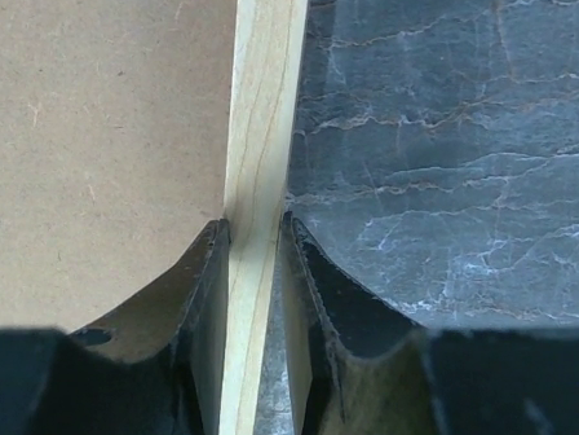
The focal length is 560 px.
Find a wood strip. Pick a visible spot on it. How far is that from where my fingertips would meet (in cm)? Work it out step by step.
Where the fingertips would meet: at (254, 229), depth ≈ 15.0 cm
Wood strip: at (257, 157), depth ≈ 14.2 cm
Ahead = object depth − fingertip depth = 14.2 − 15.0 = -0.8 cm
Right of the fingertips ≈ 0.1 cm
Down from the fingertips ≈ -1.9 cm
Total distance = √(ahead² + right² + down²) = √((-0.8)² + 0.1² + (-1.9)²) = 2.1 cm
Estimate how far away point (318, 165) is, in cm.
15.3
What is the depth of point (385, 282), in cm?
16.9
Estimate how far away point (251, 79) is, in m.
0.134
